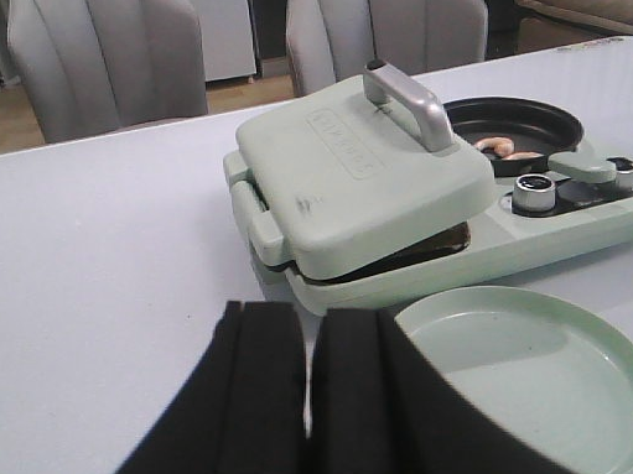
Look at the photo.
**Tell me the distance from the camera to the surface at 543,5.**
Somewhere near 180 centimeters.

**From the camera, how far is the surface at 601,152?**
60 centimeters or so.

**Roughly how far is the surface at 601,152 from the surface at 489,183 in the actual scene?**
roughly 22 centimeters

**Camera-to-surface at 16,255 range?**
Somewhere near 63 centimeters.

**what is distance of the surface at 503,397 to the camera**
It's 42 centimeters away.

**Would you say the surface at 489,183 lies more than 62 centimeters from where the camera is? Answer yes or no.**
No

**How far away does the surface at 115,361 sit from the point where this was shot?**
The camera is 48 centimeters from the surface at 115,361.

